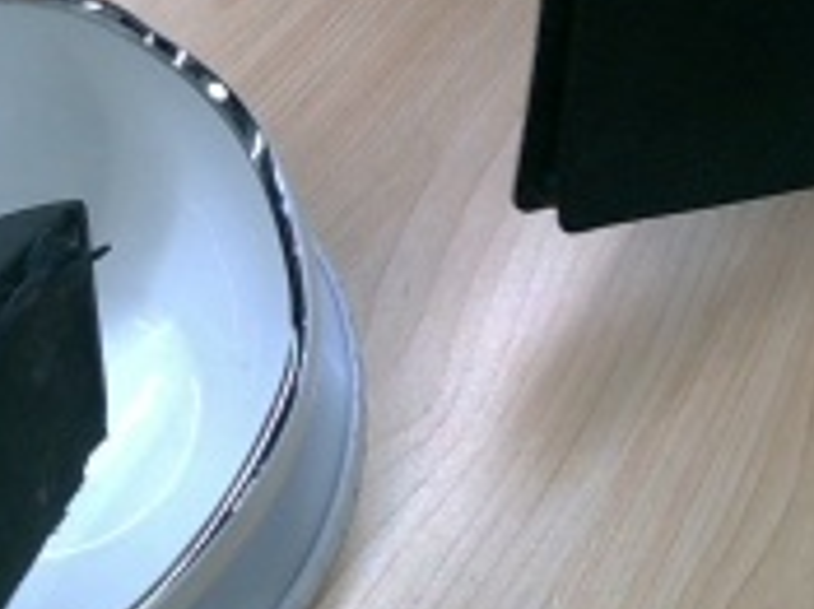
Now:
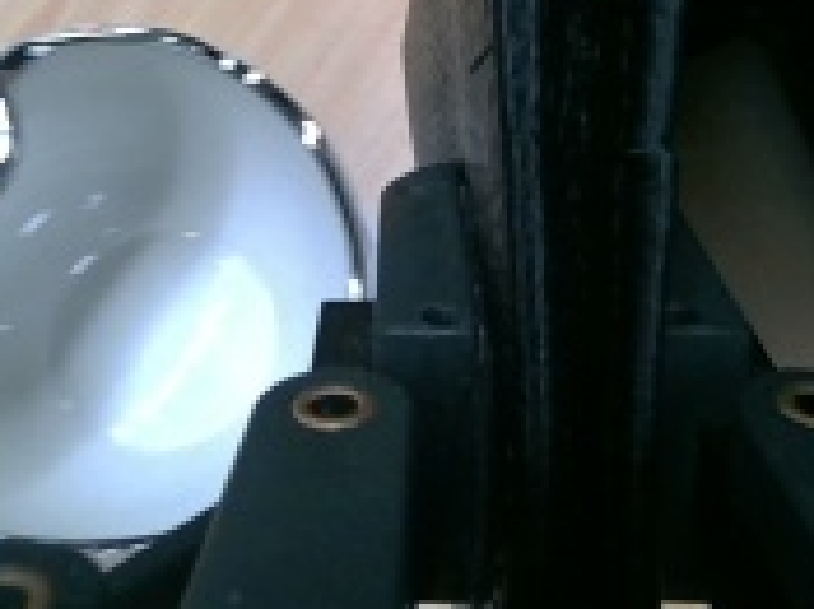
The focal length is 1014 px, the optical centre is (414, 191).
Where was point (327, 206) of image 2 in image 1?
[270, 238]
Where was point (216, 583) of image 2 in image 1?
on the gripper
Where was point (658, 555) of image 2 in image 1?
on the gripper
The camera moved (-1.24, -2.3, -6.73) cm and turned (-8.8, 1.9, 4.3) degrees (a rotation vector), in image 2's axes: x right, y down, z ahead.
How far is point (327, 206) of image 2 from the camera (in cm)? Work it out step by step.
Match in image 1: (270, 238)
Lens distortion: small
With the camera's turn undone = (270, 238) rotated by (8.8, -1.9, -4.3) degrees = (233, 94)
Disparity in y = 94 − 206 = -112 px
Pixels from centre = 94 − 191 = -97 px
Depth = (focal length × move down − pixels from centre × move ahead) ÷ disparity = (1014 × (-2.3) − (-97) × (-6.73)) ÷ (-112) = (-2332.2 − 652.81) ÷ (-112) = -2985.01 ÷ (-112) = 26.7 cm
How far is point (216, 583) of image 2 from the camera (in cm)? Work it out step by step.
Match in image 1: it moves with the camera, so can't triangulate
Depth by eye ≈ 5.9 cm
